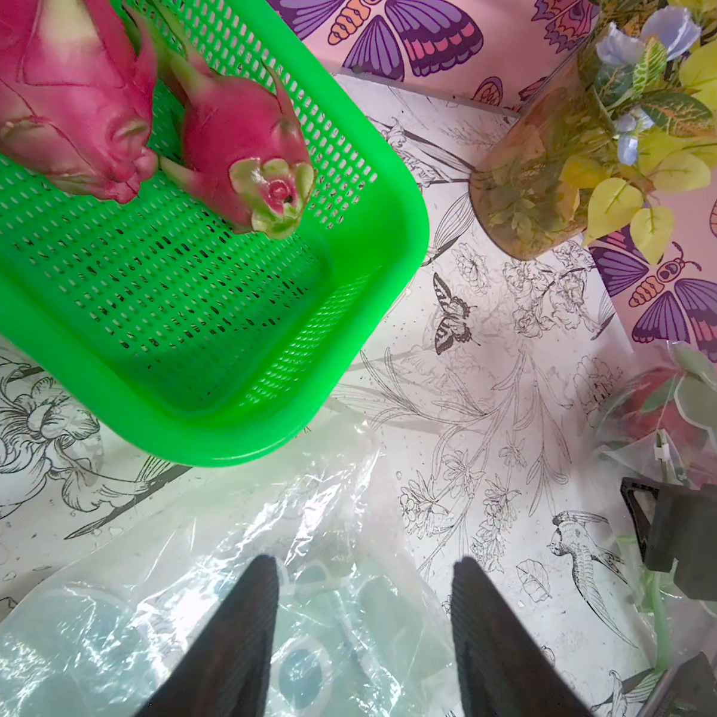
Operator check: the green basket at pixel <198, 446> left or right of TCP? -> left
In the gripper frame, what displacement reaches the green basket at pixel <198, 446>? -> left: 7.8 centimetres, down: 3.2 centimetres, forward: 8.5 centimetres
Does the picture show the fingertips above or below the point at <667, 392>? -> below
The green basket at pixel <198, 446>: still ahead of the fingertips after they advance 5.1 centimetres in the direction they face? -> yes
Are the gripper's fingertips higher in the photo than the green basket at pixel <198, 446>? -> no
